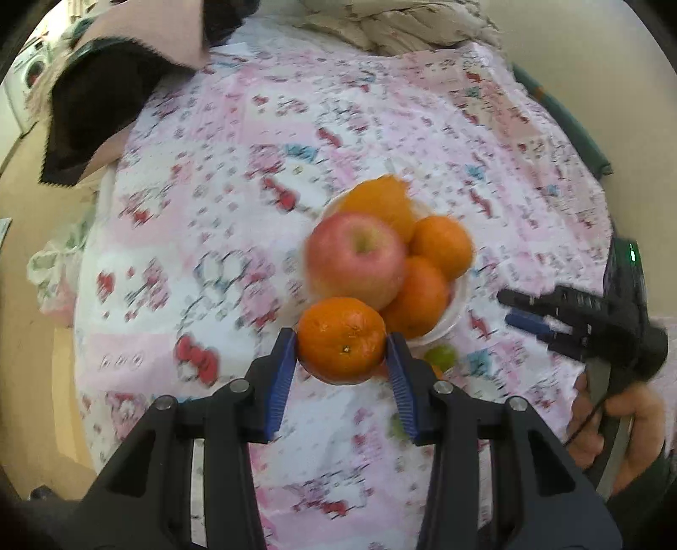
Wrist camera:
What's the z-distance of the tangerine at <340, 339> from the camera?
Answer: 10.8 centimetres
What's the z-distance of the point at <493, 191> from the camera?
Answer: 42.9 centimetres
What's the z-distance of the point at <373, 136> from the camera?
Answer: 40.8 centimetres
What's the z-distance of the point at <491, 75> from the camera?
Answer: 49.3 centimetres
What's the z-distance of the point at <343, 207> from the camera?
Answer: 25.3 centimetres
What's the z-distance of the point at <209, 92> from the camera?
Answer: 32.4 centimetres
